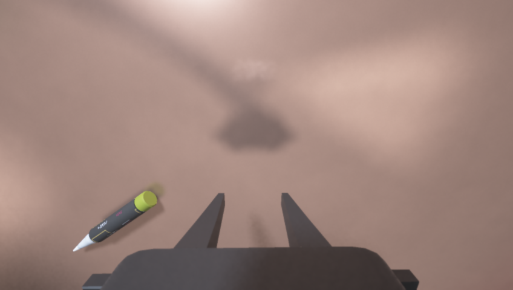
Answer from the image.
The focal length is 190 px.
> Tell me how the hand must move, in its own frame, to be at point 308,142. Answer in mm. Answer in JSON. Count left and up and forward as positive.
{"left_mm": -52, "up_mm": 24, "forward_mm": 54}
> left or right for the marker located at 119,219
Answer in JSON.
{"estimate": "left"}
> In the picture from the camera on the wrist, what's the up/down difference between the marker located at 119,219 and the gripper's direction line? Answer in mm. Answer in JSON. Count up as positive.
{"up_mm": -47}
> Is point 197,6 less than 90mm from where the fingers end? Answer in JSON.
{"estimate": false}
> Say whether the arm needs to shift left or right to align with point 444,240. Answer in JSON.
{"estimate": "right"}
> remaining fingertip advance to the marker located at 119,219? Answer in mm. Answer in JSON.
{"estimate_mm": 39}
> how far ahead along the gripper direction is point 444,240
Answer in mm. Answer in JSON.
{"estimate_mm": 51}
